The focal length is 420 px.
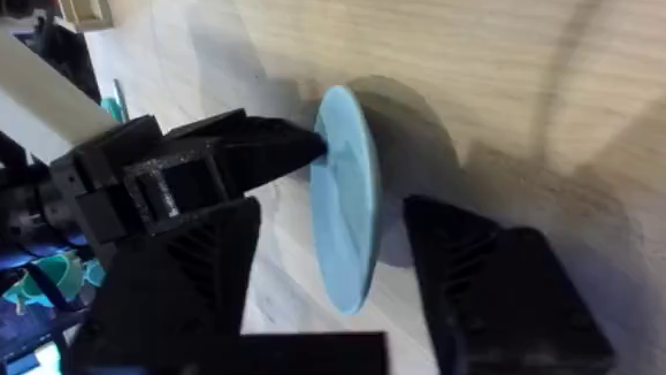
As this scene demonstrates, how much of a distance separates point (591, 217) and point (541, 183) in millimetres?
20

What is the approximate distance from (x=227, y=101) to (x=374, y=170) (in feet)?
0.696

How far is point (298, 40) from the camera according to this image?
241mm

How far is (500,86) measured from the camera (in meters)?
0.158

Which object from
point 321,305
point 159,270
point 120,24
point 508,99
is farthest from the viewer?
point 120,24

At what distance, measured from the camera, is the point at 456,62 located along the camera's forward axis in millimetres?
169

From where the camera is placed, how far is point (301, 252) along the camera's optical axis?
332 millimetres

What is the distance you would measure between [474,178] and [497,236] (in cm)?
4.4

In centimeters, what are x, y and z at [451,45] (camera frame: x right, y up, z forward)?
(4.7, 5.7, 16.8)

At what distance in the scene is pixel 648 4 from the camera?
4.59 inches

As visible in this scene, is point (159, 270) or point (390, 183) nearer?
point (159, 270)

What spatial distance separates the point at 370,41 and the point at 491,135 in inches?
2.89

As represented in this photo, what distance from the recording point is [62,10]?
48.1 cm

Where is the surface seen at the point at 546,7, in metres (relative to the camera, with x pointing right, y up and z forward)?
(0.070, 0.059, 0.137)

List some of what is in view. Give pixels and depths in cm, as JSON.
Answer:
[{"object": "plate", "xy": [346, 215], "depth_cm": 22.8}]

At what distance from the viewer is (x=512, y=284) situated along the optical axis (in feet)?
0.401

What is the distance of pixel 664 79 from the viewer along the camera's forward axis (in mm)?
120

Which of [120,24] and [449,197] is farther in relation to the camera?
[120,24]
